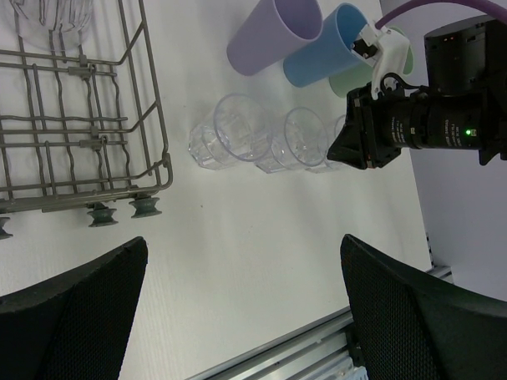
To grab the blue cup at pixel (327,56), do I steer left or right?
right
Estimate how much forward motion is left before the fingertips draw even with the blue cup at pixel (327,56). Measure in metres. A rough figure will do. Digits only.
0.39
